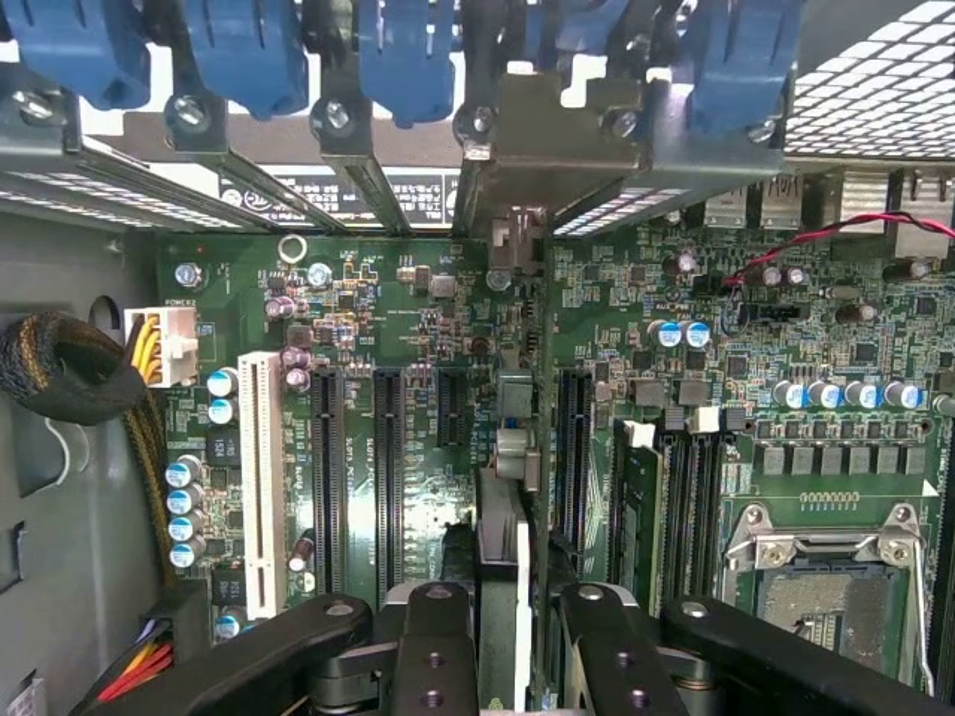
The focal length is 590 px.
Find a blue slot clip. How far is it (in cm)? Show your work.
Pixel: (403, 58)
Edges: (358, 64), (452, 64)
Apparent size = 452 − 358 = 94 px
Physical size ≈ 1.2 cm
Depth = focal length × physical size ÷ apparent size = 590 × 1.2 ÷ 94 = 7.5 cm
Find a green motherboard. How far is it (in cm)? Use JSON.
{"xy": [448, 372], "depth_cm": 19.3}
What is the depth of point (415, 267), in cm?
19.2
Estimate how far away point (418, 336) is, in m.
0.195
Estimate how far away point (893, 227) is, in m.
0.171
